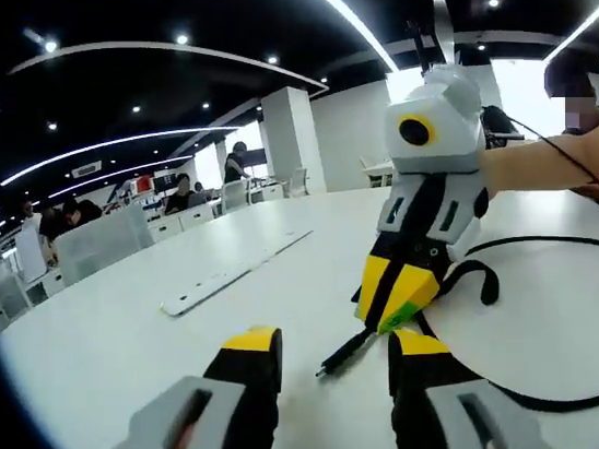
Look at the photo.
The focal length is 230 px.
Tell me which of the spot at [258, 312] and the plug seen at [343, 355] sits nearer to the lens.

plug seen at [343, 355]

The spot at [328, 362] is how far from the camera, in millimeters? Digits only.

115

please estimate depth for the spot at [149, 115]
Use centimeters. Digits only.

353.6

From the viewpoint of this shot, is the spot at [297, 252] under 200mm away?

no

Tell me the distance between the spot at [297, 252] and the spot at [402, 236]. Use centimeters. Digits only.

20.2

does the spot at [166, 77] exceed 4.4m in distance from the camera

no

